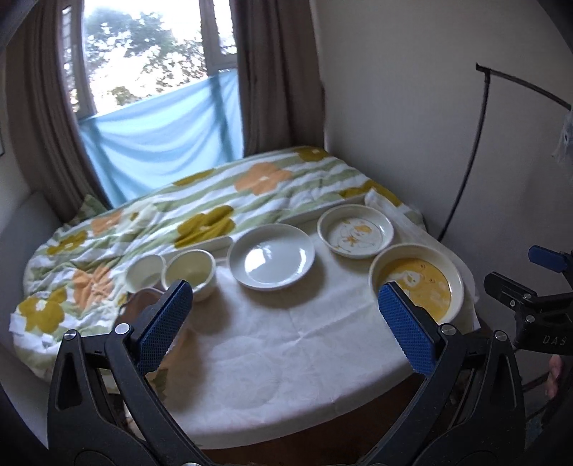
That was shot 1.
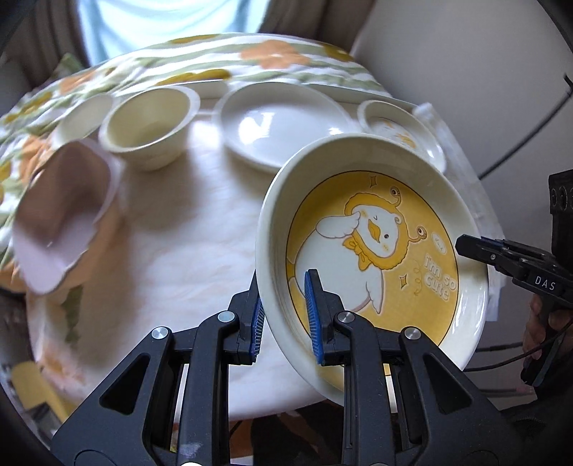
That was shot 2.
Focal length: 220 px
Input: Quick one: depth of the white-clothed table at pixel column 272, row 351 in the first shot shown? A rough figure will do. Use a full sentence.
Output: The z-distance from the camera to the white-clothed table at pixel column 272, row 351 in the first shot shown is 307 mm.
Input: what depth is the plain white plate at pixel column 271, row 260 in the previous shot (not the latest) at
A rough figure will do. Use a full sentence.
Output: The plain white plate at pixel column 271, row 260 in the previous shot (not the latest) lies at roughly 471 mm from the camera.
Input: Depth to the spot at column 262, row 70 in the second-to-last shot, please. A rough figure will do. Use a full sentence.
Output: Along the camera's viewing axis, the spot at column 262, row 70 in the second-to-last shot is 1153 mm out.
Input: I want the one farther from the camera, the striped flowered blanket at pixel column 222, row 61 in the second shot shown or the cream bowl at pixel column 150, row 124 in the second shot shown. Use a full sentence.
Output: Of the striped flowered blanket at pixel column 222, row 61 in the second shot shown and the cream bowl at pixel column 150, row 124 in the second shot shown, the camera is farther from the striped flowered blanket.
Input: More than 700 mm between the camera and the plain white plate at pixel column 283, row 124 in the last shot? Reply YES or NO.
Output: NO
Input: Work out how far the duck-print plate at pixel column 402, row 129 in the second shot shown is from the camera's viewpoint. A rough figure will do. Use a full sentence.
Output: The duck-print plate at pixel column 402, row 129 in the second shot shown is at a depth of 374 mm.
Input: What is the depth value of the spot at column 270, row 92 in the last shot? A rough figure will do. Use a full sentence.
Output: The camera depth at the spot at column 270, row 92 in the last shot is 320 mm.
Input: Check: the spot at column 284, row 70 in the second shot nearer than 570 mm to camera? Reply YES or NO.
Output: NO
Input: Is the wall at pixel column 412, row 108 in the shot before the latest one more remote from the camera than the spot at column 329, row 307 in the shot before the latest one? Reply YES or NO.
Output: YES
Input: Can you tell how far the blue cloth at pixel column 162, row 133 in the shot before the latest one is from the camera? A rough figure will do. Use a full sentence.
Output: The blue cloth at pixel column 162, row 133 in the shot before the latest one lies at roughly 1208 mm from the camera.
